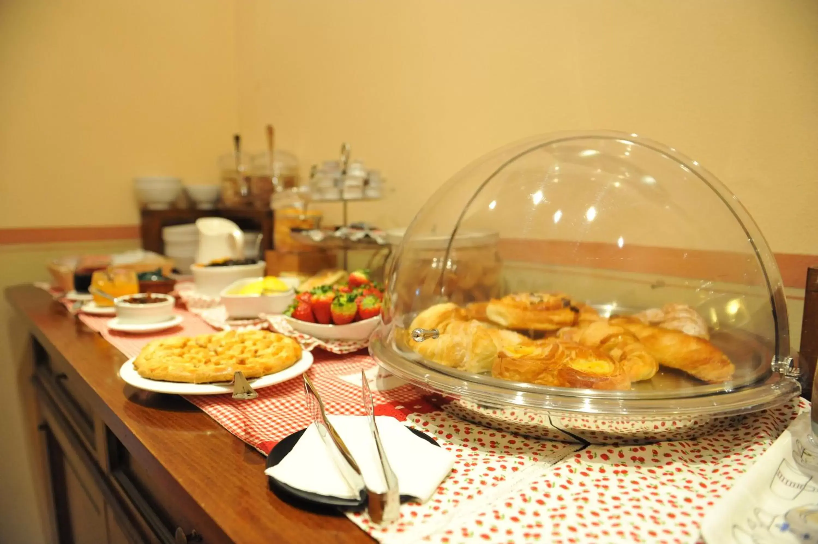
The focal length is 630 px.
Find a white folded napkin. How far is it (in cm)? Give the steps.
Location: (362, 448)
Endpoints: (264, 471), (454, 460)
Apparent size = √((454 − 264)² + (471 − 460)²) = 190 px
True size ≈ 17.5 cm
Distance = focal length × true size ÷ apparent size = 630 × 17.5 ÷ 190 = 58.0 cm
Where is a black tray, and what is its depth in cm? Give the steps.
Location: (311, 496)
Endpoints: (268, 478), (438, 446)
Apparent size = √((438 − 268)² + (478 − 446)²) = 173 px
True size ≈ 15.1 cm
Distance = focal length × true size ÷ apparent size = 630 × 15.1 ÷ 173 = 55.0 cm
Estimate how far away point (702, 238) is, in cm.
82.9
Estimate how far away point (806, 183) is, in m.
0.832
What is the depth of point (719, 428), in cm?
65.7
